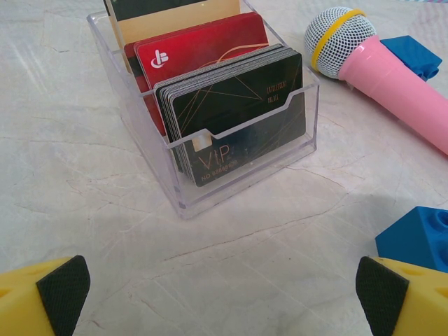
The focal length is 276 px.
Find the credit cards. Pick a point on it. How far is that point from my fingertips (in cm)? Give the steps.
Where the fingertips would meet: pixel (222, 272), depth ≈ 9.3 cm
Credit cards: pixel (231, 118), depth ≈ 14.9 cm
Ahead = object depth - fingertip depth = 14.9 - 9.3 = 5.6 cm
Right of the fingertips ≈ 0.5 cm
Down from the fingertips ≈ -6.2 cm
Total distance = √(ahead² + right² + down²) = √(5.6² + 0.5² + (-6.2)²) = 8.4 cm
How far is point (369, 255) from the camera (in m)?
0.15
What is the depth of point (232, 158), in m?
0.16
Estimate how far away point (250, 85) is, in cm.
14.9
